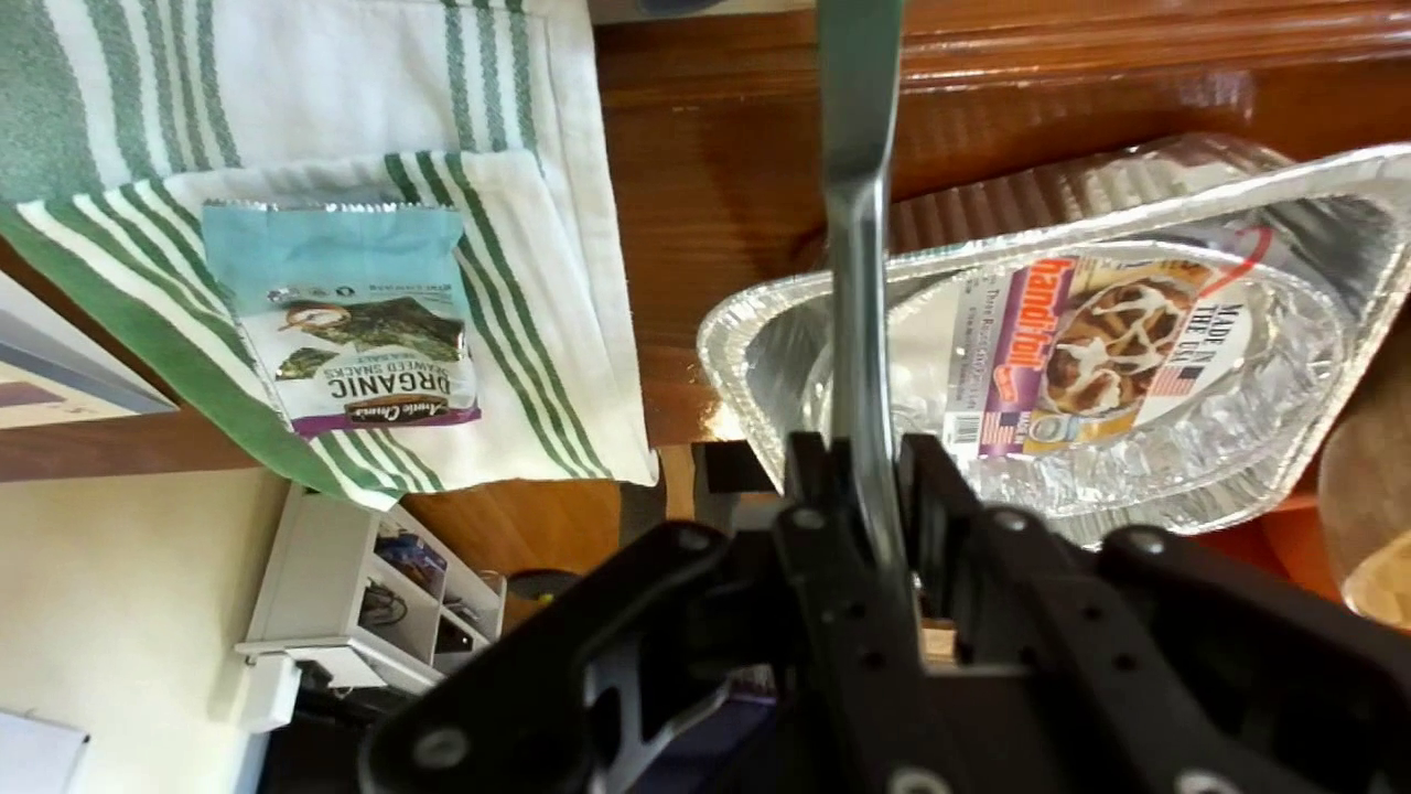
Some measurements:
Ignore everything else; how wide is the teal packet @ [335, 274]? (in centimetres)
approximately 8.4cm
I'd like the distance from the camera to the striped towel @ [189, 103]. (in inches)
approximately 11.8in
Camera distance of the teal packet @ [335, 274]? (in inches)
approximately 11.7in
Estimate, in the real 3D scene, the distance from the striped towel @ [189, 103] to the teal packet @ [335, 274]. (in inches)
approximately 3.3in
